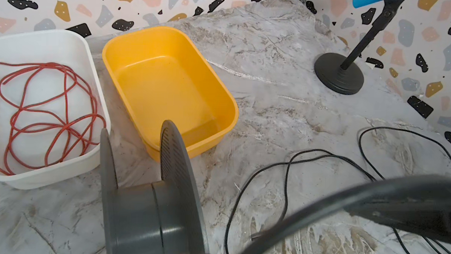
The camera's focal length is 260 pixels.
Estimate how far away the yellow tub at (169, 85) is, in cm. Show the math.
Actual size ≈ 16.3 cm
Edge pixels: (128, 110), (211, 68)
Size in the image = √((211 - 128)² + (110 - 68)²) = 93 px
Depth = focal length · actual size / size in the image = 260 · 16.3 / 93 = 45.6 cm
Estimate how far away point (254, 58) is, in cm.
58.4
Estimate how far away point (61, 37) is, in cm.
43.8
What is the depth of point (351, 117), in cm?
53.8
